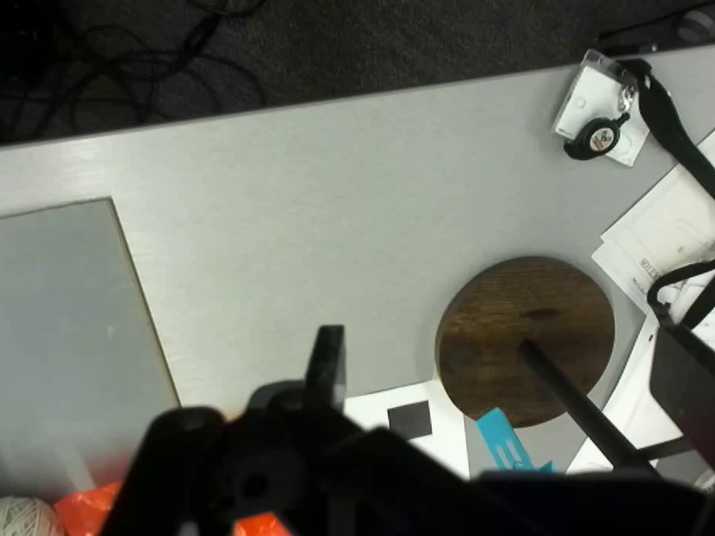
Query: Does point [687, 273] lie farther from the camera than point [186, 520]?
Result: yes
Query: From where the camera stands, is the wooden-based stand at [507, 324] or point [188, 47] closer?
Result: wooden-based stand at [507, 324]
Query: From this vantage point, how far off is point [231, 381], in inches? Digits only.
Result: 19.7
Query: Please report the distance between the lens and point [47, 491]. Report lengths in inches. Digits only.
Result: 20.4
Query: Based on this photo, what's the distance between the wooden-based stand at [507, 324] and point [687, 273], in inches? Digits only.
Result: 6.7
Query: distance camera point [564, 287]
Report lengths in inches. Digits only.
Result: 19.3
